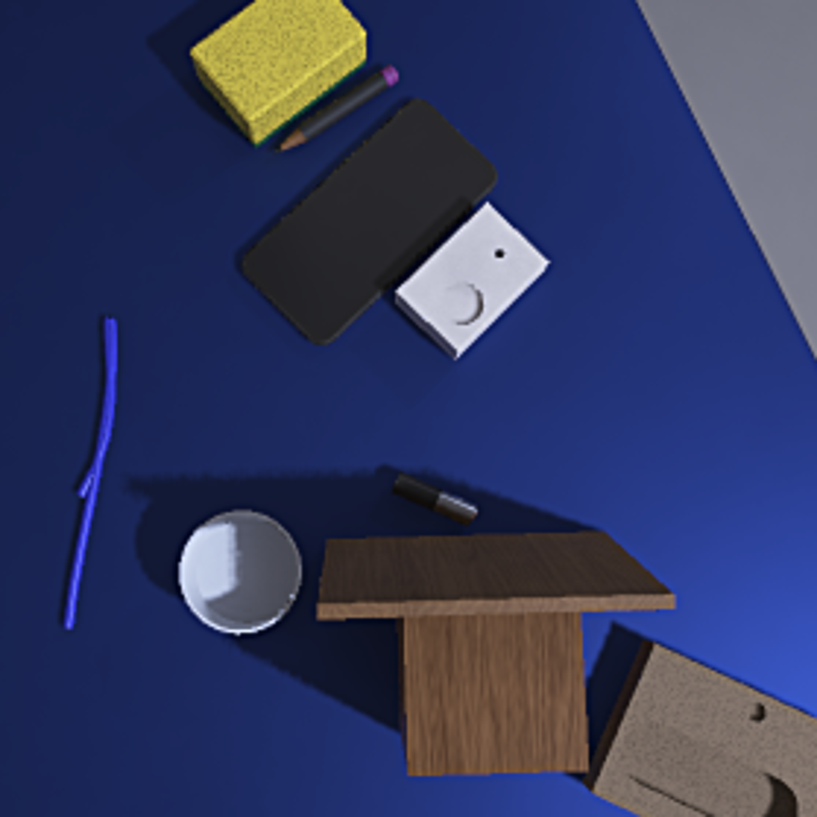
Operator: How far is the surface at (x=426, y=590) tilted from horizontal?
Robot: Approximately 74°.
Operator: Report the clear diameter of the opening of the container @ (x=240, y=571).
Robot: Approximately 6 cm.
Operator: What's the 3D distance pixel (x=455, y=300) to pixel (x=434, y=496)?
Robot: Approximately 12 cm.
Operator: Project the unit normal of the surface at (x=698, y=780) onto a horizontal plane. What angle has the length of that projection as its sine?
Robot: Approximately 0°.
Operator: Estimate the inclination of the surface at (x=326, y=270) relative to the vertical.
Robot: Approximately 90°.
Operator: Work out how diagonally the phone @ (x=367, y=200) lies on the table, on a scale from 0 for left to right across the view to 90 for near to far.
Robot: Approximately 45°.
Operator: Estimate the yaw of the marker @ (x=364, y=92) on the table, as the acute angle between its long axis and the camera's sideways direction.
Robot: Approximately 36°.
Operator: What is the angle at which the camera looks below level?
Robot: Approximately 81°.
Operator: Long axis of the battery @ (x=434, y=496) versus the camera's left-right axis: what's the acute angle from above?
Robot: Approximately 24°.
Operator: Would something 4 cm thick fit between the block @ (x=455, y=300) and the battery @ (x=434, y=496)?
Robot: Yes.
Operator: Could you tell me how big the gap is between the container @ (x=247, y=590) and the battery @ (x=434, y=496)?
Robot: Approximately 6 cm.
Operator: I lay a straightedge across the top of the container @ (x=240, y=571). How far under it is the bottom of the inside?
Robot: Approximately 3 cm.
